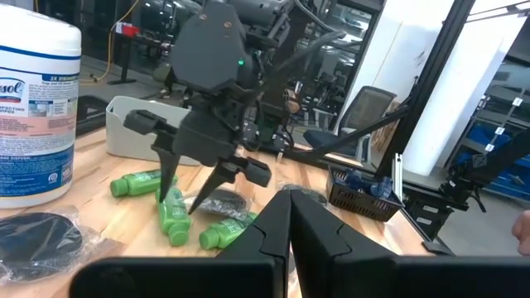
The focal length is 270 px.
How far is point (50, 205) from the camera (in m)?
0.331
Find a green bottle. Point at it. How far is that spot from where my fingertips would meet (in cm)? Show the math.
Where the fingertips would meet: at (291, 198), depth ≈ 11.0 cm
Green bottle: at (138, 183), depth ≈ 39.7 cm
Forward = object depth - fingertip depth = 39.7 - 11.0 = 28.7 cm
Right of the fingertips ≈ -20.0 cm
Down from the fingertips ≈ 2.8 cm
Distance = sqrt(forward^2 + right^2 + down^2) = sqrt(28.7^2 + (-20.0)^2 + 2.8^2) = 35.1 cm
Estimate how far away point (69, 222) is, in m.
0.306
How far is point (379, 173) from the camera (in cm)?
78.2
